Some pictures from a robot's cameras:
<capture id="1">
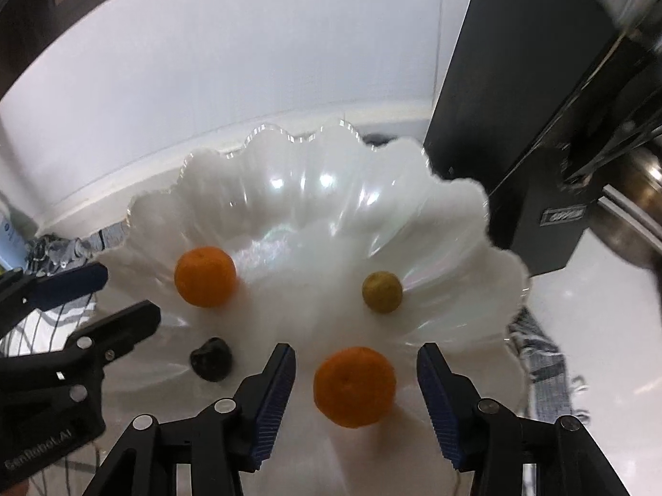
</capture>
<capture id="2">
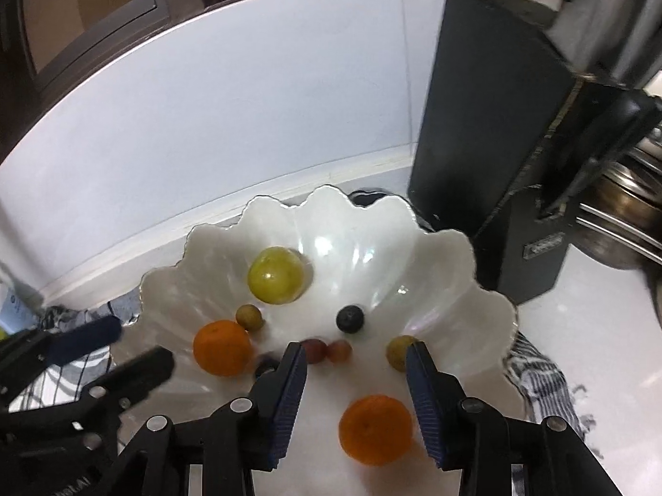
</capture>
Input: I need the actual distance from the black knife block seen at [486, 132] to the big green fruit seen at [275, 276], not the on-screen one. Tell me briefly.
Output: 0.179 metres
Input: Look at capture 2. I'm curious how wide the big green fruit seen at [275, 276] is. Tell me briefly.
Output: roughly 0.046 metres
